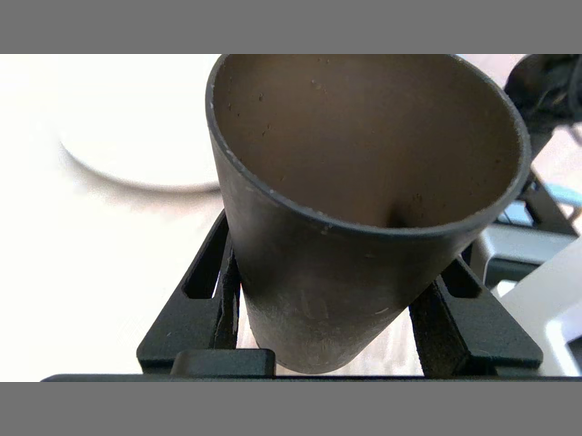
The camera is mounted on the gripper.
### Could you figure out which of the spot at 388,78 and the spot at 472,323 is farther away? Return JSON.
{"answer": "spot at 388,78"}

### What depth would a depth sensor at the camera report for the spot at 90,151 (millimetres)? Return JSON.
{"answer_mm": 250}

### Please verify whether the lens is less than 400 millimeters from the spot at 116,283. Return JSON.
{"answer": true}

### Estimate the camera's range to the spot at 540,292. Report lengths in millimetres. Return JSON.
{"answer_mm": 265}

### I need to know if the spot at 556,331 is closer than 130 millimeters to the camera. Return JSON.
{"answer": false}

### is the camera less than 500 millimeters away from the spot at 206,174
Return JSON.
{"answer": true}

